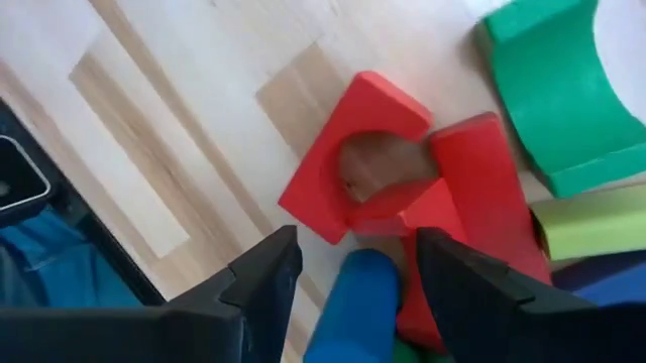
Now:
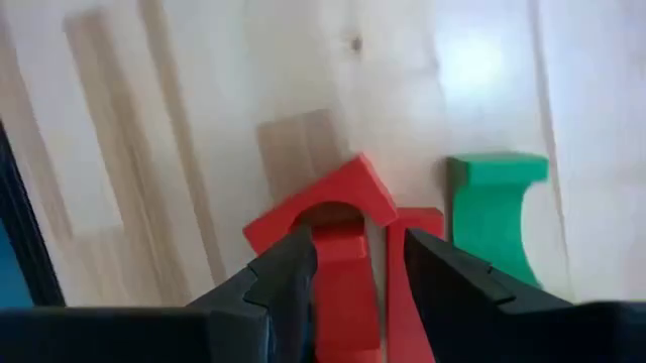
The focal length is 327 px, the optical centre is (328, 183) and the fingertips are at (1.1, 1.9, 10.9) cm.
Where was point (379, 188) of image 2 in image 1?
[399, 99]
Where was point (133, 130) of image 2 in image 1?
[156, 144]
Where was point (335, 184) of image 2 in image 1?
[341, 114]
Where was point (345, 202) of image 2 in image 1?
[363, 130]
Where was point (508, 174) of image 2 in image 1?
[547, 5]
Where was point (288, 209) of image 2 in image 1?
[307, 161]
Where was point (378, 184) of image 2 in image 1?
[395, 95]
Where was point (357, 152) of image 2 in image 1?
[358, 72]
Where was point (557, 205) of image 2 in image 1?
out of view
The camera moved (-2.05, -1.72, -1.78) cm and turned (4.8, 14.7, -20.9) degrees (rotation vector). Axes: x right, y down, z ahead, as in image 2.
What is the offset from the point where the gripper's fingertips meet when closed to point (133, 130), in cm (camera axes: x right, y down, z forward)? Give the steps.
In image 1: (156, 144)
Lens distortion: small
Without the rotation = (156, 144) rotated by (-4.8, -14.7, 20.9) degrees = (62, 81)
Parallax in x = 62 - 133 = -71 px
Pixels from centre = 62 - 328 = -266 px
Depth = (focal length * move right - pixels from centre * move ahead) / parallax = (327 * (-2.05) - (-266) * (-1.78)) / (-71) = (-670.35 - 473.48) / (-71) = -1143.83 / (-71) = 16.1 cm
Right of the camera = (x - centre x) * depth / focal length = (133 - 328) * 16.1 / 327 = -9.6 cm
Down from the camera = (y - centre y) * depth / focal length = (130 - 183) * 16.1 / 327 = -2.6 cm
Offset = (right, down, depth) - fingertips = (-9.6, -2.6, 16.1) - (1.1, 1.9, 10.9) = (-10.7, -4.5, 5.2) cm
Is that point where the fingertips would close? no
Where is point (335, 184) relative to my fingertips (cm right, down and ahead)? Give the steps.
In image 1: (341, 114)
Lens distortion: small
Without the rotation = (341, 114) rotated by (-4.8, -14.7, 20.9) degrees = (277, 135)
Parallax in x = 277 - 335 = -58 px
Pixels from centre = 277 - 328 = -51 px
Depth = (focal length * move right - pixels from centre * move ahead) / parallax = (327 * (-2.05) - (-51) * (-1.78)) / (-58) = (-670.35 - 90.78) / (-58) = -761.13 / (-58) = 13.1 cm
Right of the camera = (x - centre x) * depth / focal length = (335 - 328) * 13.1 / 327 = 0.3 cm
Down from the camera = (y - centre y) * depth / focal length = (184 - 183) * 13.1 / 327 = 0.0 cm
Offset = (right, down, depth) - fingertips = (0.3, 0.0, 13.1) - (1.1, 1.9, 10.9) = (-0.8, -1.9, 2.2) cm
Is that point where the fingertips would close? no
